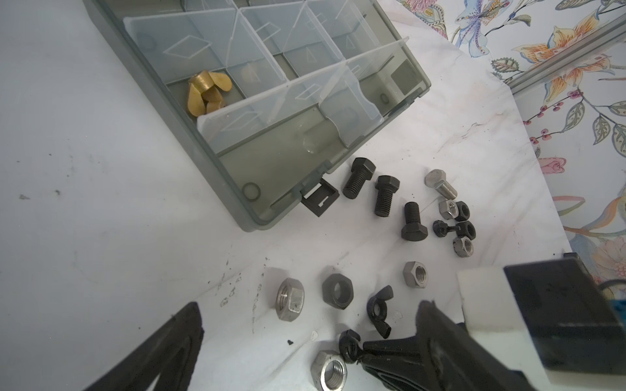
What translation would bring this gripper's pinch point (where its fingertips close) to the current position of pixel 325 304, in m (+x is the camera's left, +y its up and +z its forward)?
(-0.014, -0.041, 0.093)

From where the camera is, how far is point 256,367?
5.92 inches

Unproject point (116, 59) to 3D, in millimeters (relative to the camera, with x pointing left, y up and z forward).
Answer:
(145, 92, 165)

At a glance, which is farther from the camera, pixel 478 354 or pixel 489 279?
pixel 489 279

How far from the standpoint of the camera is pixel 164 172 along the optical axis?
0.158m

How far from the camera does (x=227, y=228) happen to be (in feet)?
0.550

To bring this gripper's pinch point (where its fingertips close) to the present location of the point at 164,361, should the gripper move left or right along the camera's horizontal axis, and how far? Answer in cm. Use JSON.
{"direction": "left", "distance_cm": 4.7}

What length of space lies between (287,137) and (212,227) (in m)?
0.104

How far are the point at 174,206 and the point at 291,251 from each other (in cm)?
9.4

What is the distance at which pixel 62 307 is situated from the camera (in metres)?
0.117

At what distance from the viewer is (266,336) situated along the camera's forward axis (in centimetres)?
15.9

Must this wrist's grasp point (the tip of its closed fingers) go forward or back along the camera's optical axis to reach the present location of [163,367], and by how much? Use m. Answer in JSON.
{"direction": "back", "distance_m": 0.022}

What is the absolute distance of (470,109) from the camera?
18.25 inches

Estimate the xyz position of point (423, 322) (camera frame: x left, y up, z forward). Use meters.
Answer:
(-0.047, -0.051, 0.090)

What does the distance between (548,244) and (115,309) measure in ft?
2.241

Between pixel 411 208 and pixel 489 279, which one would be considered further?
pixel 411 208

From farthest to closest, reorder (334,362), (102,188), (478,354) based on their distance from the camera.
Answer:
(334,362) → (102,188) → (478,354)

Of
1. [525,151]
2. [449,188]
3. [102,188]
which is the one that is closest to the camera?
[102,188]

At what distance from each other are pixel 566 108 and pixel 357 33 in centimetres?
73.6

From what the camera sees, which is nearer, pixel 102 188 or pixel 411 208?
pixel 102 188

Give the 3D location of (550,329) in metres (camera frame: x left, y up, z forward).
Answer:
(-0.087, -0.048, 0.079)

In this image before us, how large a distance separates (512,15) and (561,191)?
17.39 inches

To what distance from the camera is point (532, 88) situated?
2.178 feet

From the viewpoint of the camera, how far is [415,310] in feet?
0.762

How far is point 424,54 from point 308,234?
0.435 meters

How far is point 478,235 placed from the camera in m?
0.334

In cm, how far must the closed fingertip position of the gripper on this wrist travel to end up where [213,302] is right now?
8.8
